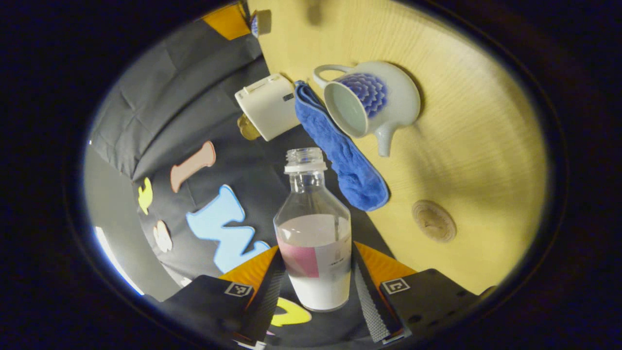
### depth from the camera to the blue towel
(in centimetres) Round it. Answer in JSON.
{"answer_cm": 31}

